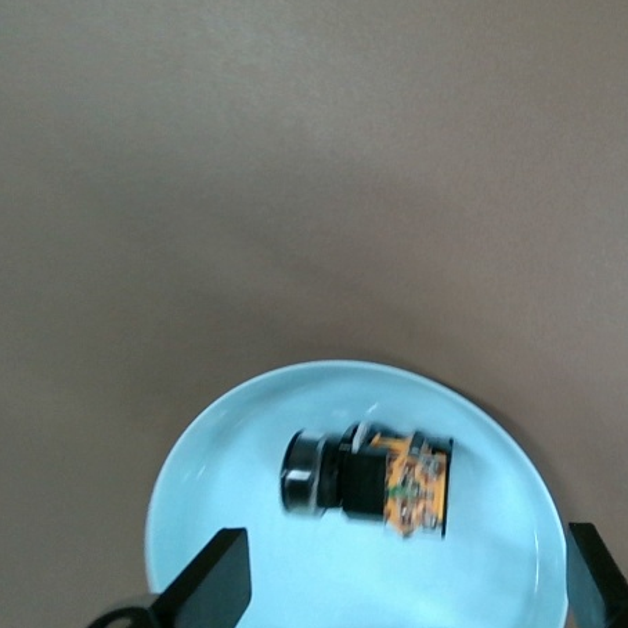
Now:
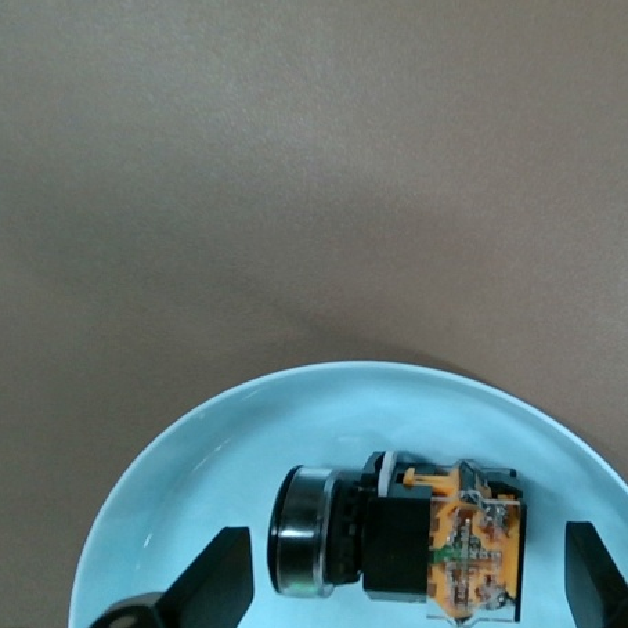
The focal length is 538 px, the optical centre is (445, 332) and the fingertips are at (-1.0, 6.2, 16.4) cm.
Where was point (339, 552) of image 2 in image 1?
[326, 488]
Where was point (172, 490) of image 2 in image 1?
[215, 444]
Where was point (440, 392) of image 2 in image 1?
[400, 381]
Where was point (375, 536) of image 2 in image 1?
[350, 479]
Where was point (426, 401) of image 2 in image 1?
[391, 387]
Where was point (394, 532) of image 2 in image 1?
[362, 477]
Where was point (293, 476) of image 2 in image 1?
[297, 437]
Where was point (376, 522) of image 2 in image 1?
[350, 471]
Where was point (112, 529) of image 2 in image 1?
[175, 472]
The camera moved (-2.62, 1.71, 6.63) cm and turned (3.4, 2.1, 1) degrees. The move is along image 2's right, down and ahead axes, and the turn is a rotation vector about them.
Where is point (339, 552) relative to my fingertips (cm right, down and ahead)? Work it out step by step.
In image 1: (326, 488)
Lens distortion: small
Without the rotation = (326, 488) rotated by (-3.4, -2.1, -1) degrees = (306, 527)
Shift in x = 306 − 339 = -33 px
Pixels from centre = 306 − 445 = -139 px
Depth = (focal length × move right − pixels from centre × move ahead) / shift = (538 × (-2.62) − (-139) × 6.63) / (-33) = (-1409.56 − (-921.57)) / (-33) = -487.99 / (-33) = 14.8 cm
Right of the camera = (x − centre x) × depth / focal length = (339 − 445) × 14.8 / 538 = -2.9 cm
Down from the camera = (y − centre y) × depth / focal length = (552 − 332) × 14.8 / 538 = 6.1 cm
Offset = (right, down, depth) − fingertips = (-2.9, 6.1, 14.8) − (-1.0, 6.2, 16.4) = (-1.9, -0.1, -1.6) cm
If I closed now, would that point be between the fingertips? yes
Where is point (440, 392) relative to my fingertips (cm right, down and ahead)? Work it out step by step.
In image 1: (400, 381)
Lens distortion: small
Without the rotation = (400, 381) rotated by (-3.4, -2.1, -1) degrees = (381, 415)
Shift in x = 381 − 440 = -59 px
Pixels from centre = 381 − 445 = -64 px
Depth = (focal length × move right − pixels from centre × move ahead) / shift = (538 × (-2.62) − (-64) × 6.63) / (-59) = (-1409.56 − (-424.32)) / (-59) = -985.24 / (-59) = 16.7 cm
Right of the camera = (x − centre x) × depth / focal length = (440 − 445) × 16.7 / 538 = -0.2 cm
Down from the camera = (y − centre y) × depth / focal length = (392 − 332) × 16.7 / 538 = 1.9 cm
Offset = (right, down, depth) − fingertips = (-0.2, 1.9, 16.7) − (-1.0, 6.2, 16.4) = (0.8, -4.3, 0.3) cm
If I closed now, would that point be between the fingertips? no
